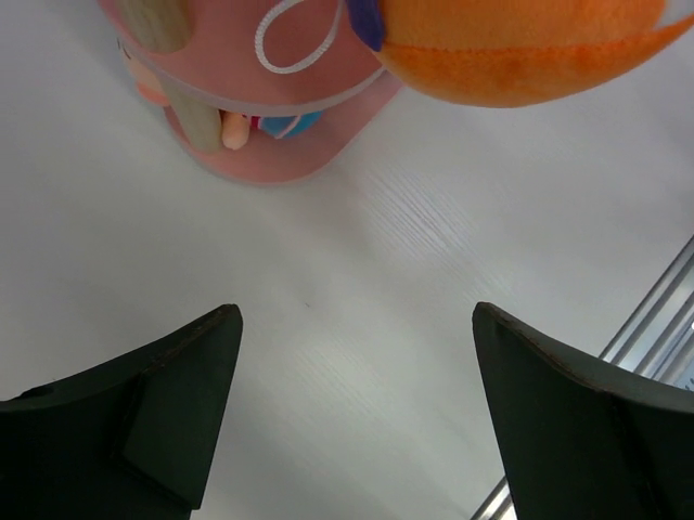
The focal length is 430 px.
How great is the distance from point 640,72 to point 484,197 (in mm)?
265

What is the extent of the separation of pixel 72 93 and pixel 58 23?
2.48 inches

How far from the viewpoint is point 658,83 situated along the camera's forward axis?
1.659 ft

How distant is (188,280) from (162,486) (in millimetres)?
311

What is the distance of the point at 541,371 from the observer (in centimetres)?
9.2

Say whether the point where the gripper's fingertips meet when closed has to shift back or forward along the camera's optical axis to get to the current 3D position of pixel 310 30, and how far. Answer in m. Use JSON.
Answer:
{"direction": "forward", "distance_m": 0.070}

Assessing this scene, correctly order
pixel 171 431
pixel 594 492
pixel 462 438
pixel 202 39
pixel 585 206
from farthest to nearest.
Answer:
pixel 585 206
pixel 462 438
pixel 202 39
pixel 171 431
pixel 594 492

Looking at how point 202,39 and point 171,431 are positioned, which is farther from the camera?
point 202,39

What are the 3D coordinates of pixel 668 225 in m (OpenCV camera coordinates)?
(0.377, -0.042, 0.499)

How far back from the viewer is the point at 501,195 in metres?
0.45

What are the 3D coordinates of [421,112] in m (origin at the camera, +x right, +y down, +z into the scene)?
(0.071, -0.154, 0.438)

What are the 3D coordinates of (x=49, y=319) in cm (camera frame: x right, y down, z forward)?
(-25.7, 5.0, 35.5)

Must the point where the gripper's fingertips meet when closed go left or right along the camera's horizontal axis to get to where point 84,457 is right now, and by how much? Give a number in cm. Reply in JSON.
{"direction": "left", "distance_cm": 4.3}

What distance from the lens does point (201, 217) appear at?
0.39 metres

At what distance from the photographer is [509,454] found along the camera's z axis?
0.384 ft

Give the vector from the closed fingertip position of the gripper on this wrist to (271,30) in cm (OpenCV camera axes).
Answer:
(-4.2, -13.7, 6.5)

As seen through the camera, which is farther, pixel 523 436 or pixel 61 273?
pixel 61 273

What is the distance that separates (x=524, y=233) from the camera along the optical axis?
45.6cm

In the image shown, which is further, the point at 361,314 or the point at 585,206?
the point at 585,206

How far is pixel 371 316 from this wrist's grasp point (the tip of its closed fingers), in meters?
0.27

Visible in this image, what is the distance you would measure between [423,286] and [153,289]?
254 millimetres

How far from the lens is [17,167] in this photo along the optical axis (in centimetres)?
35.6

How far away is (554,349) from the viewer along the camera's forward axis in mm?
98

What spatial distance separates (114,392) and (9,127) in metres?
0.40

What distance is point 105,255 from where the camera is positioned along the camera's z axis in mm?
367

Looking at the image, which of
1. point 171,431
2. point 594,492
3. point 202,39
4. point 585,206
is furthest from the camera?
point 585,206

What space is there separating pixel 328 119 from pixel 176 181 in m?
0.15
